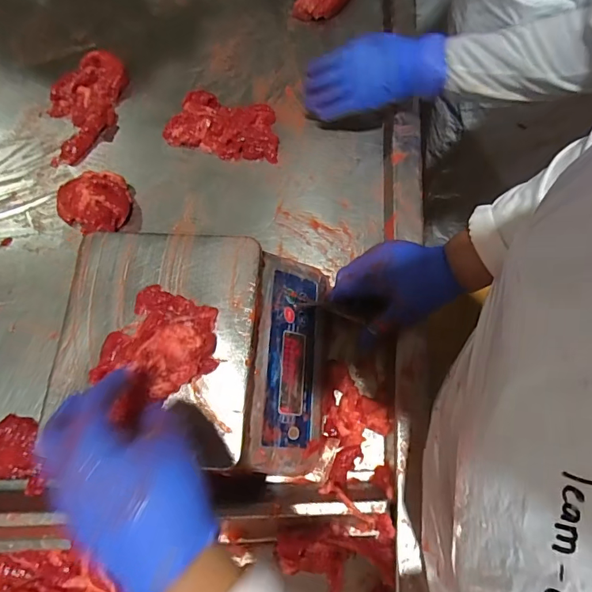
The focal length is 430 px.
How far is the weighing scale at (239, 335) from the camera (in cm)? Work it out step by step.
Opposite edges: (54, 356), (323, 354)
True span ≈ 28.5 cm
Apparent span = √((323 - 54)² + (356 - 354)²) = 269 px
Depth = focal length · true span / apparent span = 430 · 28.5 / 269 = 45.6 cm
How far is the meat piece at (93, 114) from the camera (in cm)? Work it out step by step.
Opposite edges: (98, 49), (70, 166)
True span ≈ 18.0 cm
Apparent span = √((98 - 70)² + (166 - 49)²) = 120 px
Depth = focal length · true span / apparent span = 430 · 18.0 / 120 = 64.5 cm
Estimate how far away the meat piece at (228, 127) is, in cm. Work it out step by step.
Opposite edges: (165, 124), (278, 149)
True span ≈ 16.5 cm
Apparent span = √((278 - 165)² + (149 - 124)²) = 116 px
Depth = focal length · true span / apparent span = 430 · 16.5 / 116 = 61.2 cm
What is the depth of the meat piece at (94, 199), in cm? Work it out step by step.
Opposite edges: (56, 202), (133, 202)
True span ≈ 10.4 cm
Apparent span = 133 - 56 = 77 px
Depth = focal length · true span / apparent span = 430 · 10.4 / 77 = 58.1 cm
